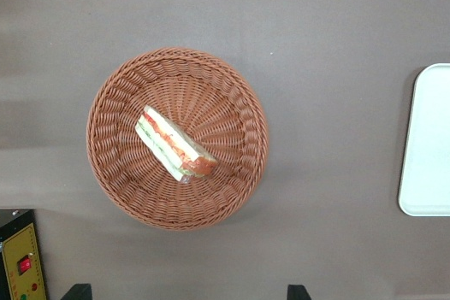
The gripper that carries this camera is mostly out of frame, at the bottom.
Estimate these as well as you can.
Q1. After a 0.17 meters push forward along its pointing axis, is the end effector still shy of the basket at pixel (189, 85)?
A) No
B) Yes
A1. B) Yes

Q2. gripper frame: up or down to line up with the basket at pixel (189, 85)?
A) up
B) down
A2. A) up

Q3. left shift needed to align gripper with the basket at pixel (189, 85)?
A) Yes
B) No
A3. A) Yes

